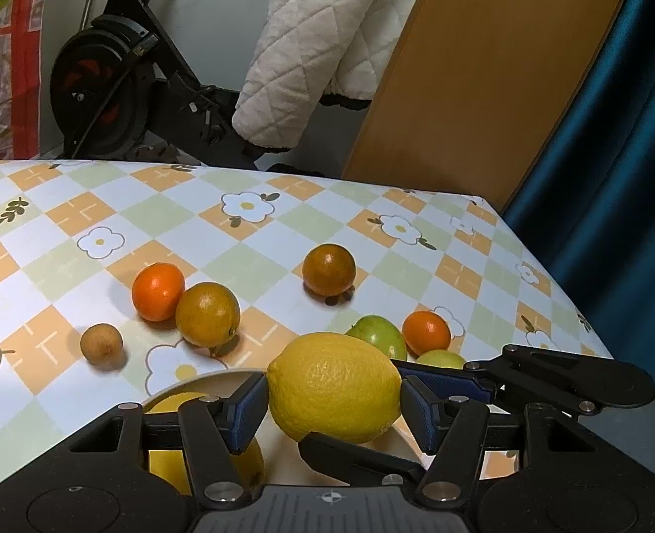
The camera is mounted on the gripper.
> In this picture, how far from the camera is point x=110, y=232 (cm)? No need to be exact. Reply in plain English.
The estimated depth of point x=110, y=232 from the camera is 29cm.
> What distance separates point x=277, y=476 from the camera (cm)? No need to be exact. Reply in plain English.
In this image, the depth of point x=277, y=476 is roughly 19cm.
> Estimate the true distance between point x=494, y=229 and point x=110, y=232. (in cm) No need to be exact. Reply in plain English.
The actual distance between point x=494, y=229 and point x=110, y=232 is close to 52cm.
> Is point x=84, y=277 in excess of 40cm from the lens? True or false?
false
> Give me the range from the camera to point x=494, y=229. (in cm) No need to be exact. Reply in plain English.
The range from the camera to point x=494, y=229 is 54cm.
> Need depth of point x=317, y=316 from the camera. (in cm) No need to be exact. Reply in plain English.
The depth at point x=317, y=316 is 30cm.
